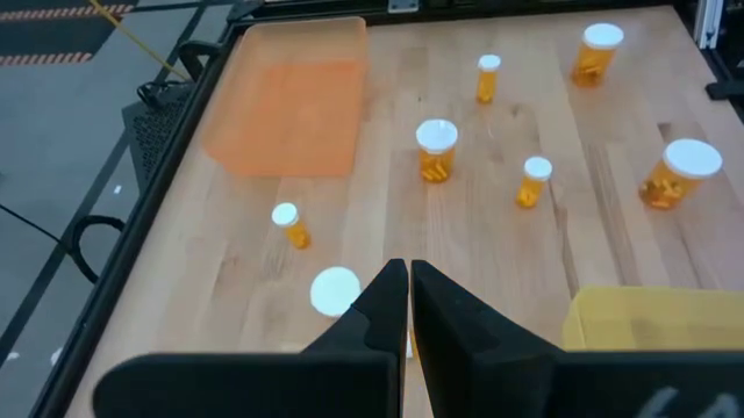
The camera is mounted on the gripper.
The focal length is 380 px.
> Which way and how far, on each of its three axes, should the hand travel to reach the yellow bin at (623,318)?
Right by 21.7 centimeters, down by 15.3 centimeters, forward by 19.3 centimeters.
> The gripper must shift which way to line up with the bottle at (691,163), left or right?
Right.
> For a student exercise: find the displacement, in the gripper frame, from the fingertips to the wide white round cap at (337,288).
Left by 4.3 centimeters, down by 11.8 centimeters, forward by 18.9 centimeters.
> Please report the distance between the lens and the bottle at (691,163).
35.0 centimeters.
